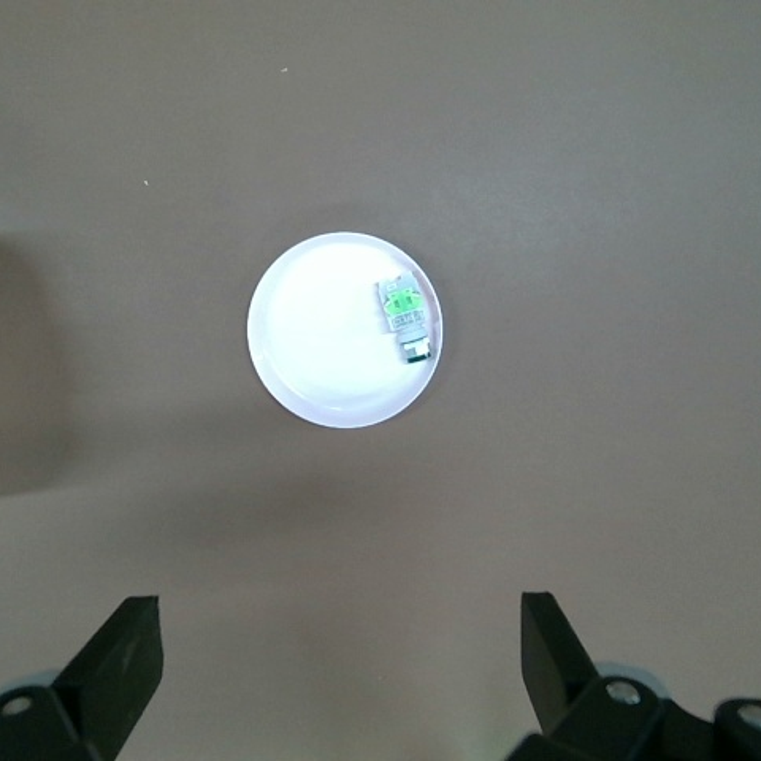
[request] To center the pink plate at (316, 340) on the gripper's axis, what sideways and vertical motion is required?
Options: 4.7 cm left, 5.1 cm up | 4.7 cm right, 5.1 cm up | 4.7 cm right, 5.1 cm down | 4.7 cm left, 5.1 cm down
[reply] 4.7 cm left, 5.1 cm up
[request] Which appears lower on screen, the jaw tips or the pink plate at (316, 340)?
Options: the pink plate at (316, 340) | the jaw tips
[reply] the jaw tips
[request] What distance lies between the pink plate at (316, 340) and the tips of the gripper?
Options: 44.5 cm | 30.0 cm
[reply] 44.5 cm
